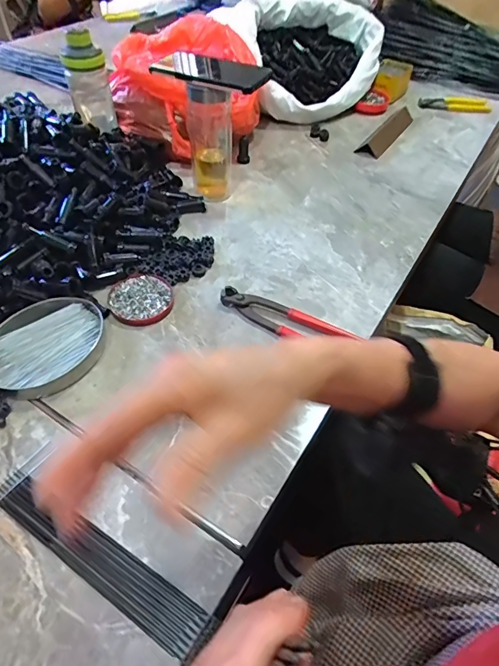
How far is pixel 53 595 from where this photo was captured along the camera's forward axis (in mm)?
335

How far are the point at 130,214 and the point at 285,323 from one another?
279 mm

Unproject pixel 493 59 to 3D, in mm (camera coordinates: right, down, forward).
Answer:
(596, -665, 1017)

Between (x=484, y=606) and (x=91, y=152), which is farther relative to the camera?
(x=91, y=152)

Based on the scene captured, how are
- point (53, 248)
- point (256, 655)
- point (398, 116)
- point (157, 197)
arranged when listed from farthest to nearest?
point (398, 116), point (157, 197), point (53, 248), point (256, 655)

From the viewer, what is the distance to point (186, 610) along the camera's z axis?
333 mm

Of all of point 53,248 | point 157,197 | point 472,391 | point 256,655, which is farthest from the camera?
point 157,197

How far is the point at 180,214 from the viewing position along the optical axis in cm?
65.5

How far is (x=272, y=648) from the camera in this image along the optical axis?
0.163m

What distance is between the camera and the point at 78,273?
0.537m

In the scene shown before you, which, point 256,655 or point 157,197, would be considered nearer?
point 256,655

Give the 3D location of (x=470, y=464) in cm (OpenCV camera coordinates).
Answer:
(31.6, 18.8, 59.6)

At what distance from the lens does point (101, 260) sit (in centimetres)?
55.7

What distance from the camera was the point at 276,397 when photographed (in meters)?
0.227

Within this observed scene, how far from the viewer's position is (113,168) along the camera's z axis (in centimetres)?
63.3

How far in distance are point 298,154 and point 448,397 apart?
0.647 m

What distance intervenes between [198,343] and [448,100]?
885 mm

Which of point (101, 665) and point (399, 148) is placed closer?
point (101, 665)

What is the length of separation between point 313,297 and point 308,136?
1.514 ft

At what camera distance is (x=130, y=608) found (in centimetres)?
33.2

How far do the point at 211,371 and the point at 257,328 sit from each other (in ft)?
0.998

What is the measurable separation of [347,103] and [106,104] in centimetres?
49.9

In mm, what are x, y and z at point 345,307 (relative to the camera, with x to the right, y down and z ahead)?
(127, -34, 554)
